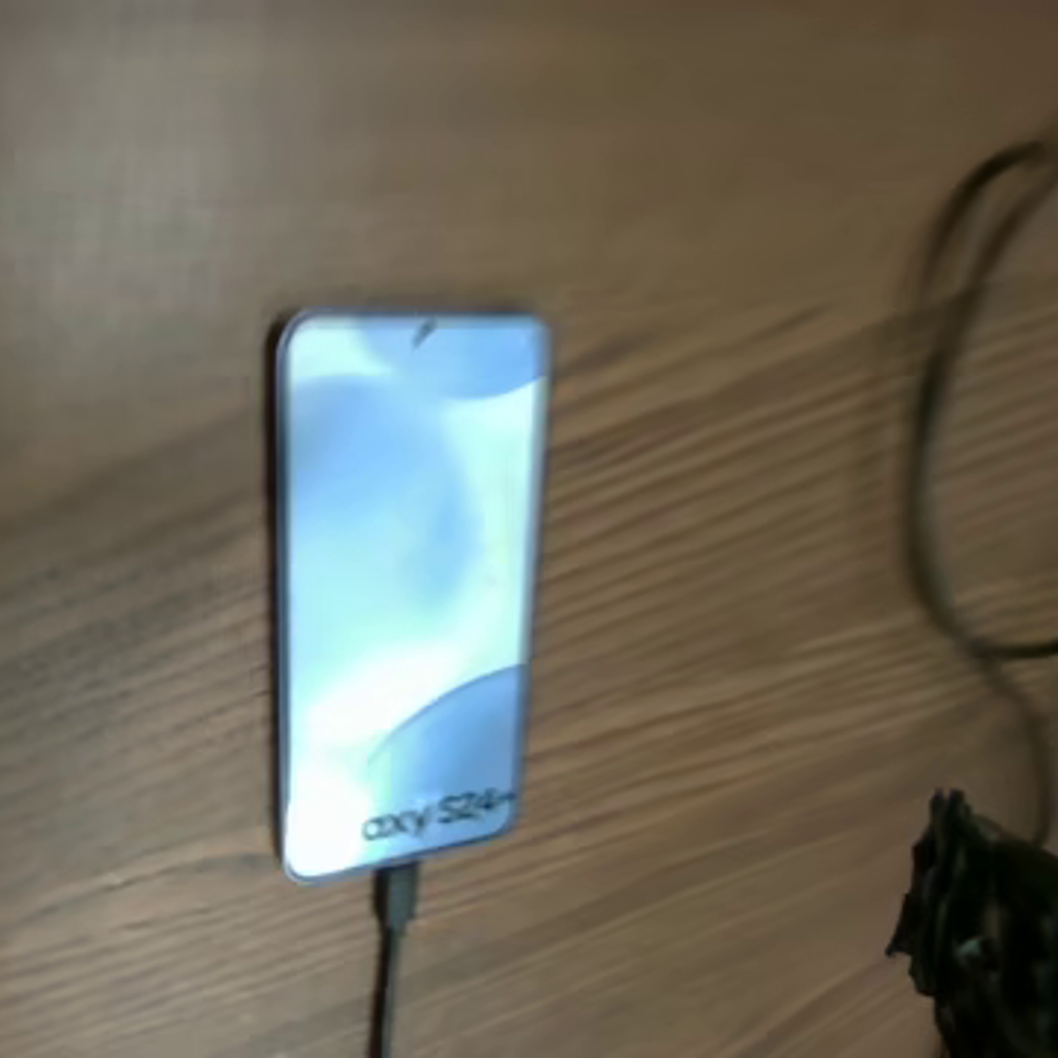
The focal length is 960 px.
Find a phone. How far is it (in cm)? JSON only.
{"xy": [407, 386], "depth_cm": 24.3}
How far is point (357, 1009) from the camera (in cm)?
30.0
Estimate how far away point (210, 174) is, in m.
0.219
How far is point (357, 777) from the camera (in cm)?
26.8
